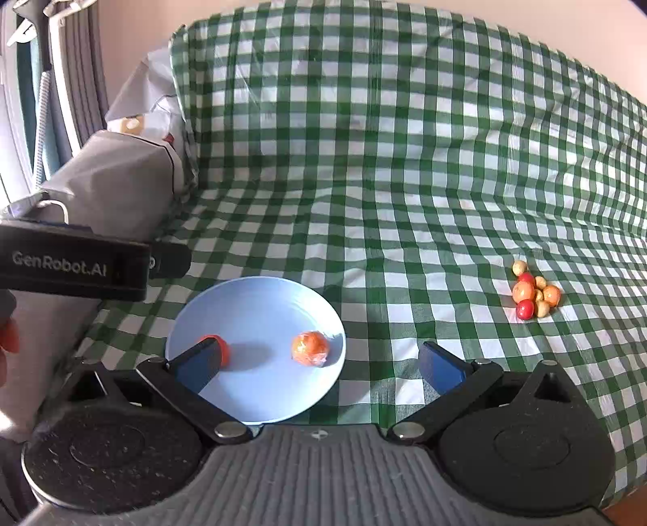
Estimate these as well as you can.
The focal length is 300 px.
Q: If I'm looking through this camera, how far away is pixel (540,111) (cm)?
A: 46.3 cm.
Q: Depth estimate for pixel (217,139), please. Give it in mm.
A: 567 mm.
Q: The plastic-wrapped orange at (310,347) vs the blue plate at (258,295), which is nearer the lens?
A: The plastic-wrapped orange.
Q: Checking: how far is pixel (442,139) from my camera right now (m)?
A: 0.537 m.
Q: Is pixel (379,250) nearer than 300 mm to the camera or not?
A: No.
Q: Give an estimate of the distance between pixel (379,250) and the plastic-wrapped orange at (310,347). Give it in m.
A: 0.221 m.
